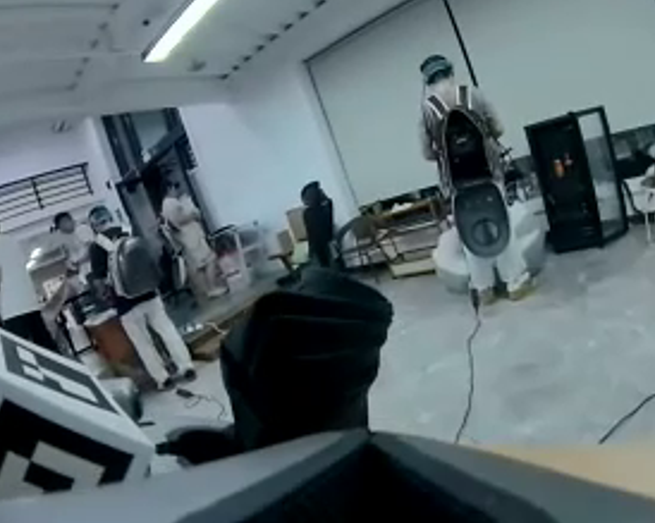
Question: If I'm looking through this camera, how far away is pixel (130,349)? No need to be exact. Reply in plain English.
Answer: The depth of pixel (130,349) is 2.8 m.

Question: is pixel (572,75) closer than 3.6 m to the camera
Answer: Yep

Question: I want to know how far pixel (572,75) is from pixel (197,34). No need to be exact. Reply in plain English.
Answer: The direct distance between pixel (572,75) and pixel (197,34) works out to 3.3 m.

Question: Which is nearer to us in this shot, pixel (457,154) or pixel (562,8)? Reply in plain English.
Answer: Between pixel (457,154) and pixel (562,8), the one more in the foreground is pixel (457,154).

